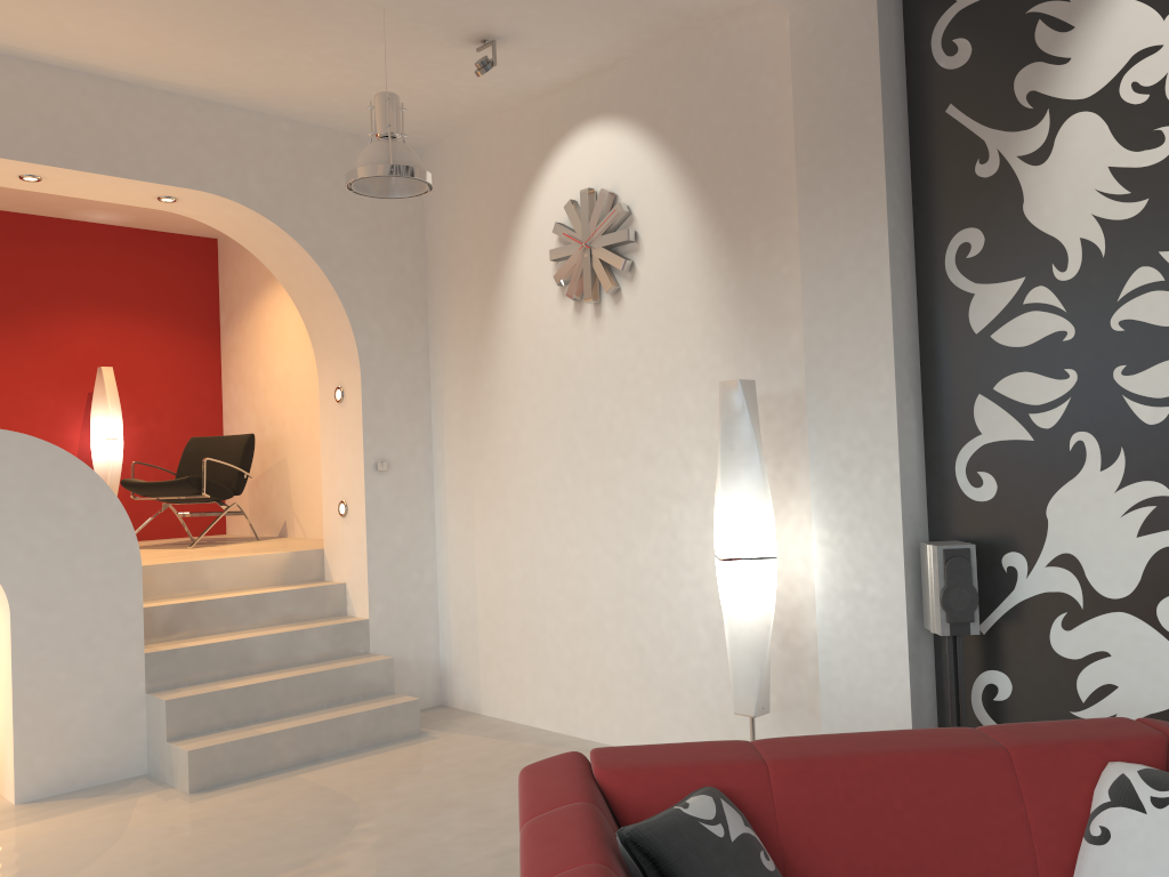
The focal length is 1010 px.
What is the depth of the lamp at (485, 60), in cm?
484.0
